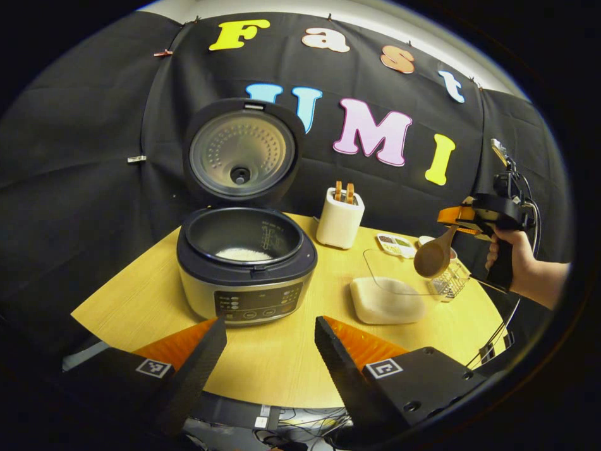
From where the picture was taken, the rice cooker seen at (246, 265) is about 25.5 cm away.
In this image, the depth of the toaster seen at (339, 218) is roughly 60.1 cm.
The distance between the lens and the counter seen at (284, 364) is 24.7 cm.
